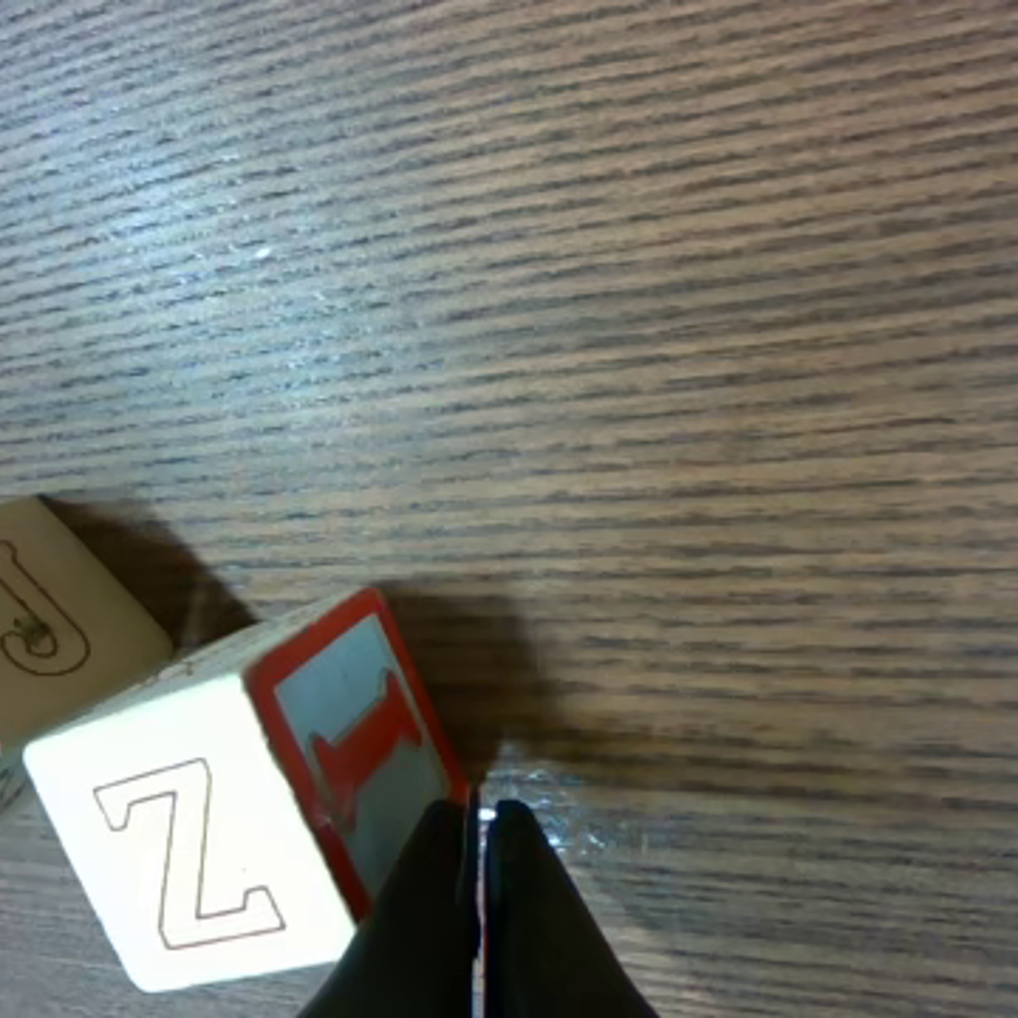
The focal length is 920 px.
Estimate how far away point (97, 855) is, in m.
0.092
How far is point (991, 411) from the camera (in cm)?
8.6
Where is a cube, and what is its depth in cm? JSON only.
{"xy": [241, 781], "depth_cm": 8.6}
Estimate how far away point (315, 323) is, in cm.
10.6
